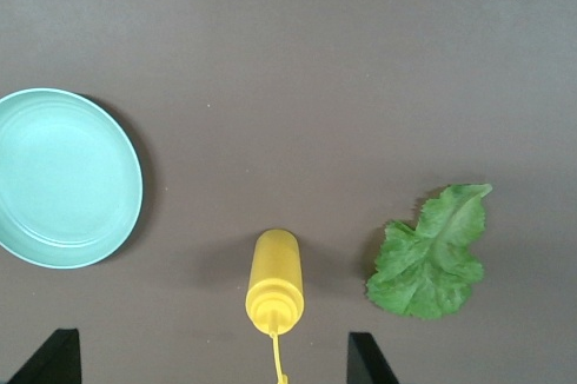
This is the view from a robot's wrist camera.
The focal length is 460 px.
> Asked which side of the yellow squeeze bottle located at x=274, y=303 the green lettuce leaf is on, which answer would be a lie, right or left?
Left.
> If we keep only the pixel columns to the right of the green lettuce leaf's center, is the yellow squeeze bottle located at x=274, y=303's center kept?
No.
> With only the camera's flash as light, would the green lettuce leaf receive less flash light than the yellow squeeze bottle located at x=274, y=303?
Yes.
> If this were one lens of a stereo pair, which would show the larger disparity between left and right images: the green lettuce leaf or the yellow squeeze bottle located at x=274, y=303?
The yellow squeeze bottle.
